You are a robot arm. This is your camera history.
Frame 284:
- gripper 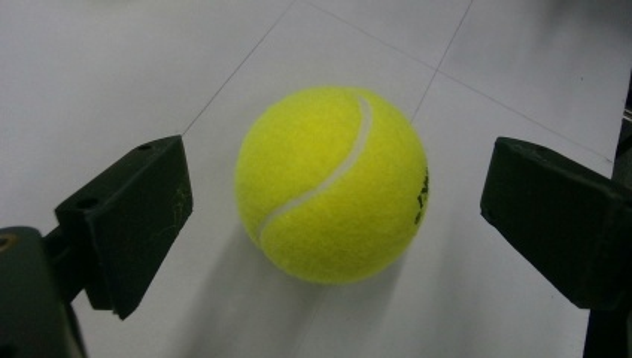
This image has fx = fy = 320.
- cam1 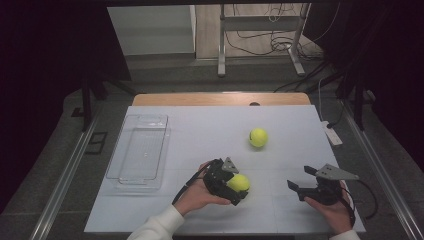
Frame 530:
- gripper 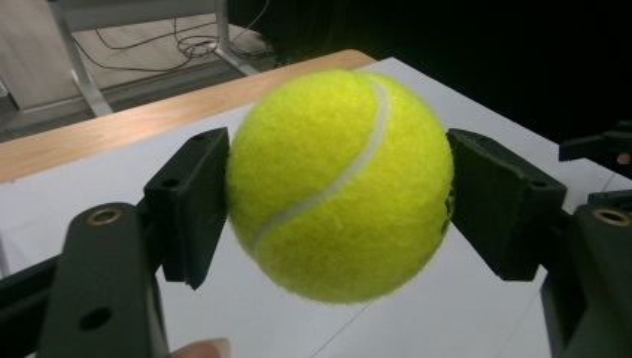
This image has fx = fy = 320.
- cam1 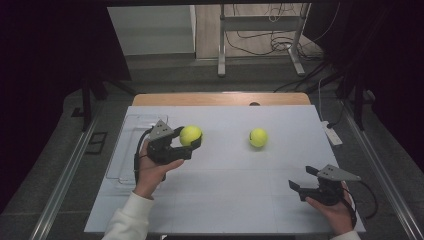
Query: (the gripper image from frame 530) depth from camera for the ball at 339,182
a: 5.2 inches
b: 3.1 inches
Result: b
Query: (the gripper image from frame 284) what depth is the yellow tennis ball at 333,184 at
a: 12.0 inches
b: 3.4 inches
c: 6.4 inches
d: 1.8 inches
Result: b
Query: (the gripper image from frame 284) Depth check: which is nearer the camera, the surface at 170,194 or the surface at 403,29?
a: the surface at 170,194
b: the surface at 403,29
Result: a
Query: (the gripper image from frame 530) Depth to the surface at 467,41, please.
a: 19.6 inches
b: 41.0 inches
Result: b
